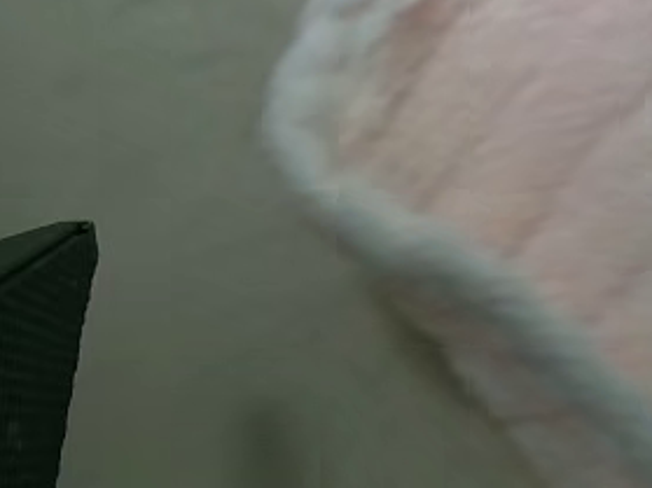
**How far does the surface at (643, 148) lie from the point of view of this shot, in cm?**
13.1 cm

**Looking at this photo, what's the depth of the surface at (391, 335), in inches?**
5.2 in

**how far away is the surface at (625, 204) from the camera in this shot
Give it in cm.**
13.0 cm

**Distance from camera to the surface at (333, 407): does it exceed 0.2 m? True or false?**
False

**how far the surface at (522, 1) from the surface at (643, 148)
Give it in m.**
0.027 m

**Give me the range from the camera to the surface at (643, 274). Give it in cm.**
13.1 cm

